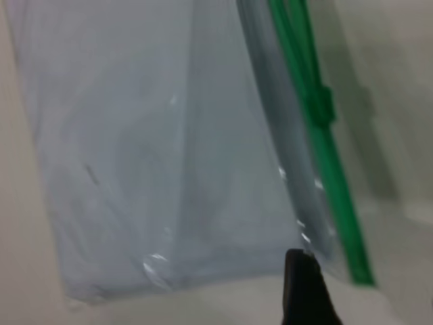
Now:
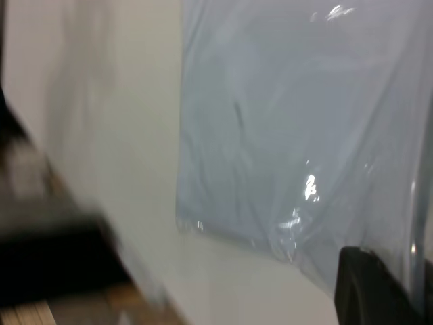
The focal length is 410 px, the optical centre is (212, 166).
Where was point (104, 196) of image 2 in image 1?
out of view
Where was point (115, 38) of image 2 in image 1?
out of view
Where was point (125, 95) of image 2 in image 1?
[16, 238]
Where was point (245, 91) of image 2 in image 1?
[112, 211]
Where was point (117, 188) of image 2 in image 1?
out of view
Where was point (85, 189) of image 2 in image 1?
out of view
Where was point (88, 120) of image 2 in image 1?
out of view
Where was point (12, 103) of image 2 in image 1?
out of view
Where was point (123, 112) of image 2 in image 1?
[17, 255]
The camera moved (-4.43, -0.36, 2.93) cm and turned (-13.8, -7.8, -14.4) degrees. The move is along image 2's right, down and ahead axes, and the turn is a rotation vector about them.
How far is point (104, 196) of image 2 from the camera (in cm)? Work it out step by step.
In image 1: out of view, so can't triangulate
Estimated depth ≈ 39.6 cm
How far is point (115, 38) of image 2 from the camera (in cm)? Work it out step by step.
In image 1: out of view, so can't triangulate
Estimated depth ≈ 35.7 cm
